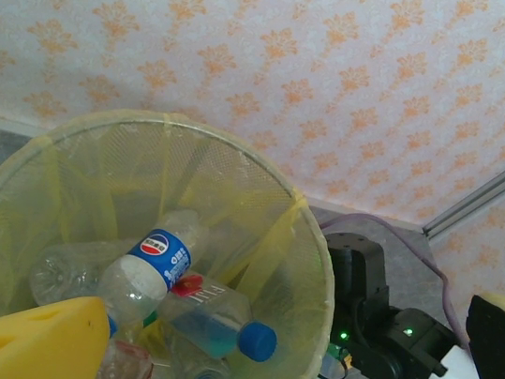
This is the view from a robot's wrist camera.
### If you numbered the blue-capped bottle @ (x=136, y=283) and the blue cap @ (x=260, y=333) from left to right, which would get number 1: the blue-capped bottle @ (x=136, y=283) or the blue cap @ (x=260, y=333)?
the blue-capped bottle

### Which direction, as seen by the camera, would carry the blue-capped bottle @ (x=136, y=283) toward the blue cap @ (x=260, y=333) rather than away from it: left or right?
right

